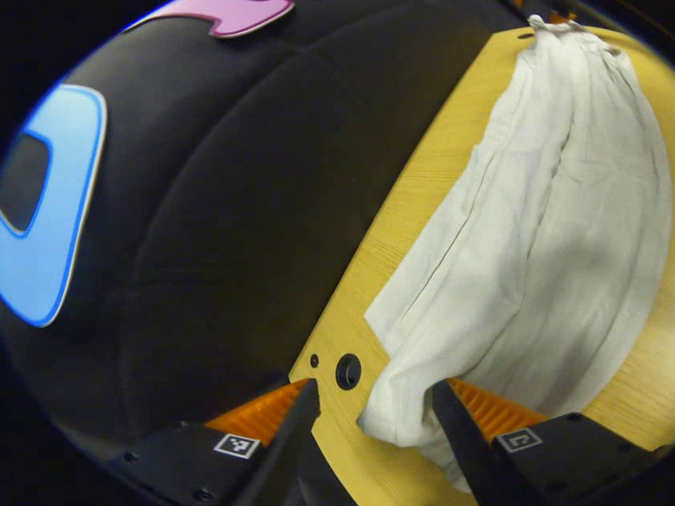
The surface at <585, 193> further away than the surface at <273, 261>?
no

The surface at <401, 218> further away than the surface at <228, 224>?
yes

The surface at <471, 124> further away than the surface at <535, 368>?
yes

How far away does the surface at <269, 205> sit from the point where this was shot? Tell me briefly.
Roughly 11.2 in.

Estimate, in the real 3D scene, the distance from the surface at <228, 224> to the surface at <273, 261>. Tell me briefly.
It comes to 3.2 in.

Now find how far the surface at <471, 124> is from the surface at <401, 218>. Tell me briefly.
I get 7.6 in.

